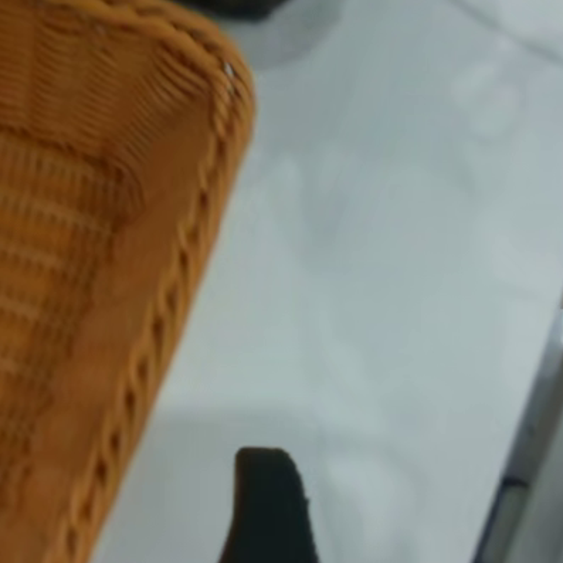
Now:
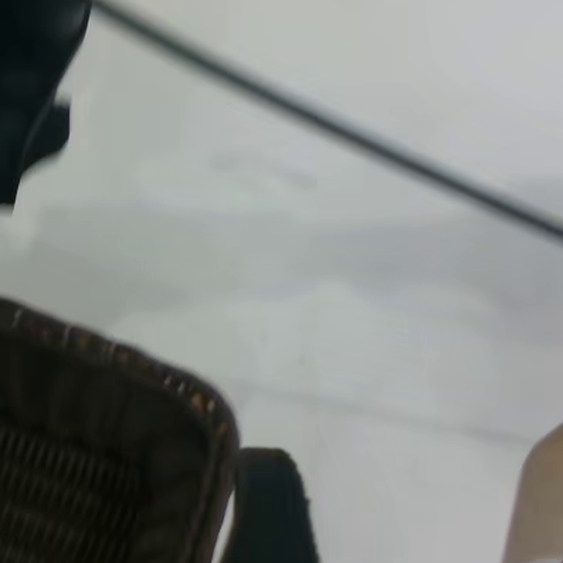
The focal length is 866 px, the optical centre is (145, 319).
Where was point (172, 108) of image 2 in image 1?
out of view
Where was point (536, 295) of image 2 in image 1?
out of view
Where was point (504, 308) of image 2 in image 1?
out of view
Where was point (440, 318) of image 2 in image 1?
out of view
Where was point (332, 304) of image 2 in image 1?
out of view
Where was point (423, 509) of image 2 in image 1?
[460, 206]
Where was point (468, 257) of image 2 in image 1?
out of view
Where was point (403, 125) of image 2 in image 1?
out of view
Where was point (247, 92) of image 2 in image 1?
out of view
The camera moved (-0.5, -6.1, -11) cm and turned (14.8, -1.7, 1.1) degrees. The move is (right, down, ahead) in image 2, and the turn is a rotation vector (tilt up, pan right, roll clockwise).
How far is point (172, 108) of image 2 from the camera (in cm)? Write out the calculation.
Match in image 1: out of view, so can't triangulate
Depth by eye ≈ 60.4 cm
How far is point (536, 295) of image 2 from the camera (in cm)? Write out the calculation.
Match in image 1: out of view, so can't triangulate
Depth by eye ≈ 55.1 cm
